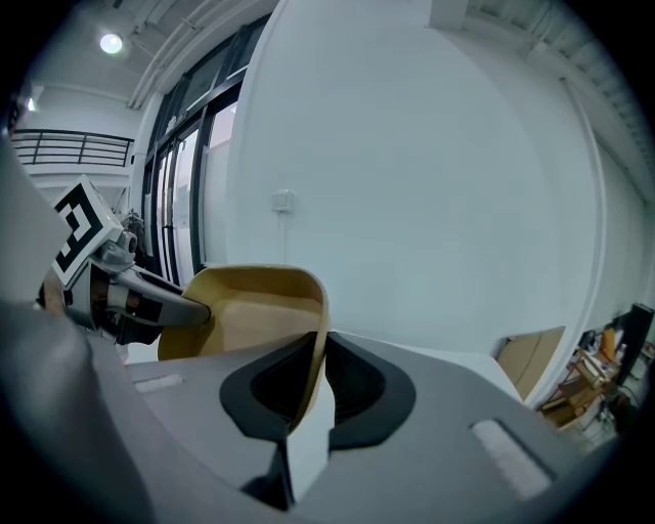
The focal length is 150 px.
Q: depth of the surface at (395, 235)
A: 513 mm
Q: When you look at this picture and think about how far things are from the camera, which would you say is nearer, the surface at (265, 289) or the surface at (390, 249)?
A: the surface at (265, 289)
Q: The surface at (222, 129) vs the surface at (345, 181): is the first one farther from the camera? Yes or no?
A: yes
Q: Less than 310 mm between the lens and the surface at (220, 339)? Yes or no?
A: yes
Q: Can you tell how far the surface at (189, 233) is from the camera?
A: 1274 mm
Q: The surface at (345, 181) from the surface at (395, 235), distance?
A: 268 mm
